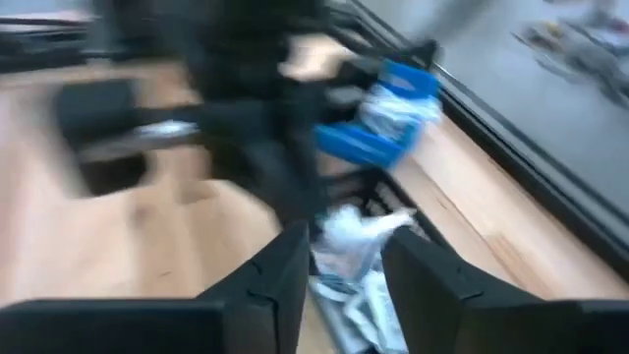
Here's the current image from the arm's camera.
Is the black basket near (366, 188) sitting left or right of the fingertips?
right

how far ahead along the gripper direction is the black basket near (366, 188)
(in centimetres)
17.9

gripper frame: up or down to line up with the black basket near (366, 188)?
down

